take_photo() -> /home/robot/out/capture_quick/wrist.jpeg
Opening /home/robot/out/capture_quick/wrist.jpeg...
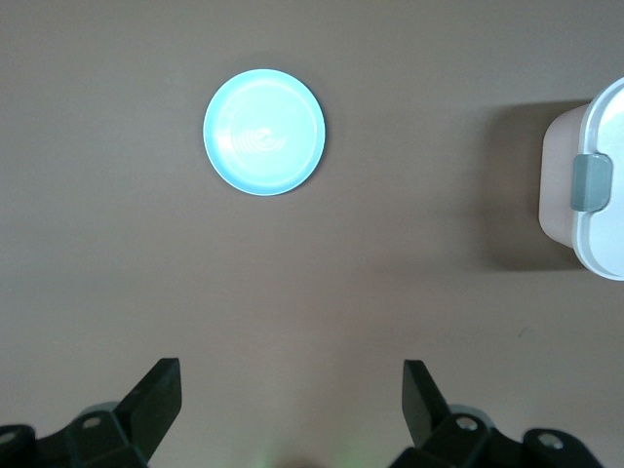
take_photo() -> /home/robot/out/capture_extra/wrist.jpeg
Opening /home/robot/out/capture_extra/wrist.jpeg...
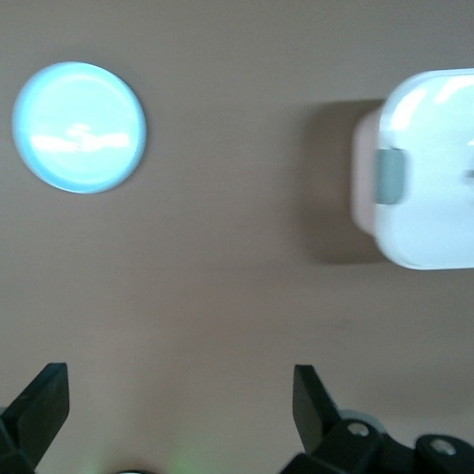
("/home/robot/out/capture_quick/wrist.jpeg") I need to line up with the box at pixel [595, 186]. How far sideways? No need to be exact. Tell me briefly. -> About 327 millimetres right, I think.
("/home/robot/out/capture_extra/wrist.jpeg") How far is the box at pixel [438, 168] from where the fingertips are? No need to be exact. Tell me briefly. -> Around 436 millimetres, I'd say.
